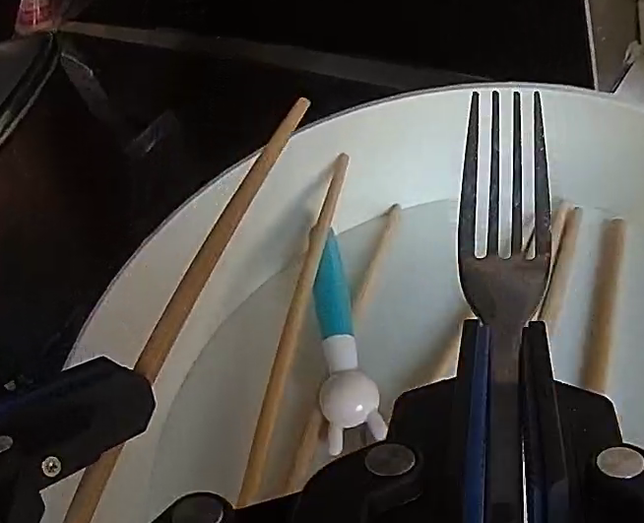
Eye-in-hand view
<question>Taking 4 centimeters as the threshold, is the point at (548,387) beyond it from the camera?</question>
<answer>Yes</answer>
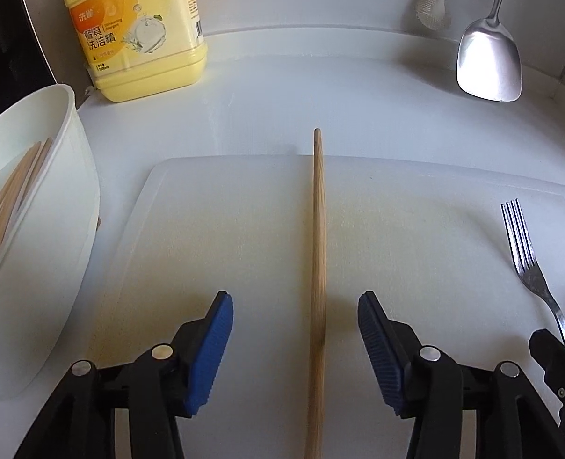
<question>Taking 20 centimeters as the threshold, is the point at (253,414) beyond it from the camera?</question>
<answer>No</answer>
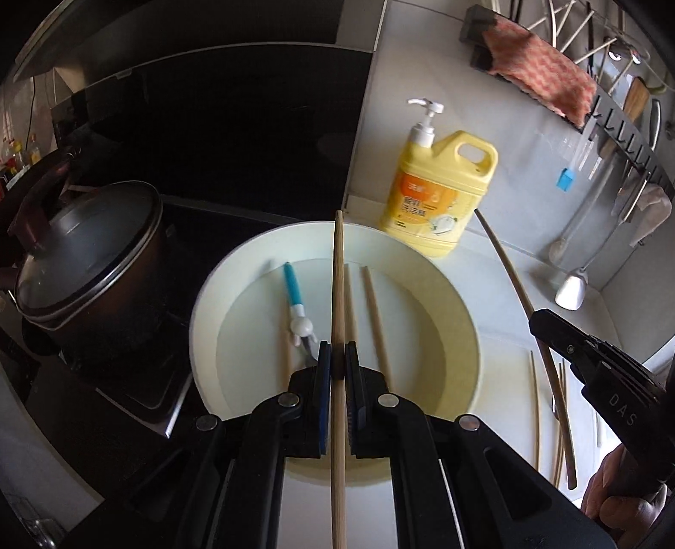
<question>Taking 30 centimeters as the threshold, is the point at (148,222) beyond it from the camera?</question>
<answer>No</answer>
